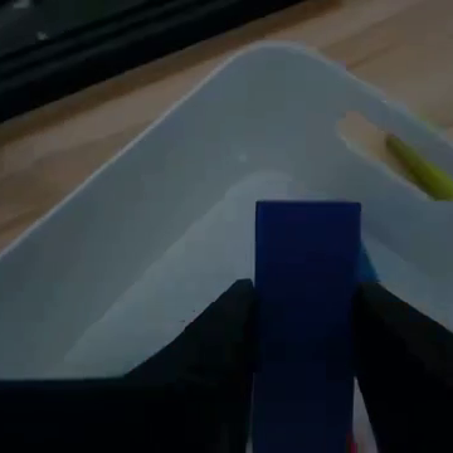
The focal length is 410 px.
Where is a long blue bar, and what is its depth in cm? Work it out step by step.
Position in the image: (302, 302)
Opposite edges: (258, 326), (351, 328)
Span in the image = sqrt((351 - 258)^2 + (328 - 326)^2) = 93 px
True span: about 2.0 cm
Depth = focal length * true span / span in the image = 410 * 2.0 / 93 = 8.8 cm
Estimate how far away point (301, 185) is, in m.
0.216
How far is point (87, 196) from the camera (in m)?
0.131
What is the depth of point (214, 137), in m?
0.174
